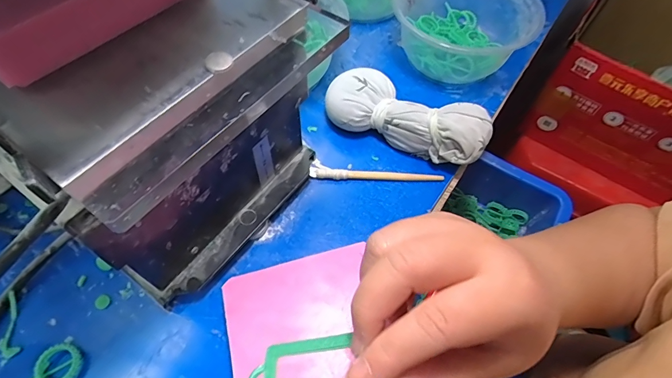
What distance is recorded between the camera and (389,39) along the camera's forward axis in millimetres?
408

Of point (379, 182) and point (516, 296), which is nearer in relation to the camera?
point (516, 296)

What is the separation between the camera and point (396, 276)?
0.145 meters

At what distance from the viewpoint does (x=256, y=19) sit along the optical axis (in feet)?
0.590

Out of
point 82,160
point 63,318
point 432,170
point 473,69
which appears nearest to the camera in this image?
point 82,160

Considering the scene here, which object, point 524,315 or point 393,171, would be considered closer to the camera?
point 524,315

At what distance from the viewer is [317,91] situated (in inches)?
14.24

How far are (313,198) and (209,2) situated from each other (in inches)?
6.25

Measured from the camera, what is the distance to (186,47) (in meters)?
0.167

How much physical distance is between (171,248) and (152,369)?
7.8cm

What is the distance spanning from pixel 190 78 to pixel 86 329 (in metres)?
0.195

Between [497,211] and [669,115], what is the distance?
316 mm

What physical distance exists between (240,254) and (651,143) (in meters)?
0.634

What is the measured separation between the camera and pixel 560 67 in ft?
1.886

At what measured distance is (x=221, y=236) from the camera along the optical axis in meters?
0.264

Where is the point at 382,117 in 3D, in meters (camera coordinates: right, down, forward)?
(0.038, -0.060, 0.309)

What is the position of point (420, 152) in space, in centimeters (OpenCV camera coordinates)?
(7.1, -3.1, 31.2)

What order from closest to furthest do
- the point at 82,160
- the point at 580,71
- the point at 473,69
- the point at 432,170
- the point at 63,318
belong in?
the point at 82,160 → the point at 63,318 → the point at 432,170 → the point at 473,69 → the point at 580,71

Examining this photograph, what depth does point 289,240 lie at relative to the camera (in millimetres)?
280

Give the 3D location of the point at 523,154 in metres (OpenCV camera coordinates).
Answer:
(0.349, -0.065, 0.693)

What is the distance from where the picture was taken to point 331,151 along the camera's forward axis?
1.066 feet

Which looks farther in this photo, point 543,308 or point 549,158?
point 549,158

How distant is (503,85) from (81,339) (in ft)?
1.348
